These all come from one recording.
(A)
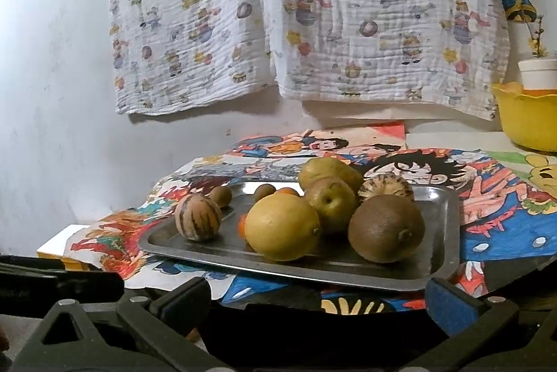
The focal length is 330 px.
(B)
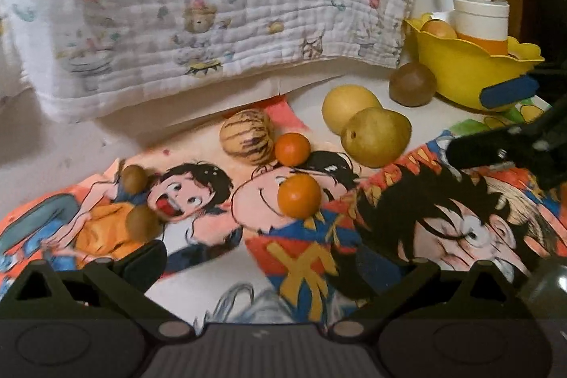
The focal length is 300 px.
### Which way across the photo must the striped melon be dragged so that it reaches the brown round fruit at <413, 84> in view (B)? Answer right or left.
right

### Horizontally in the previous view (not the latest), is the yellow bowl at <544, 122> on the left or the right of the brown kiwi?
right

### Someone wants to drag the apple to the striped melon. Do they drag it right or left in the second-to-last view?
left

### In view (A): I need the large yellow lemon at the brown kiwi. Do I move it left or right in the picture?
right

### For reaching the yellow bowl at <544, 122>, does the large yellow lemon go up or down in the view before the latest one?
up

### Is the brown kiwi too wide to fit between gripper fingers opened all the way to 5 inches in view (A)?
No

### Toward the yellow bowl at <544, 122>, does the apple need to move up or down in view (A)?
up

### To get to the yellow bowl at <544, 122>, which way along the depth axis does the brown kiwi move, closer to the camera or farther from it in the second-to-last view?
farther

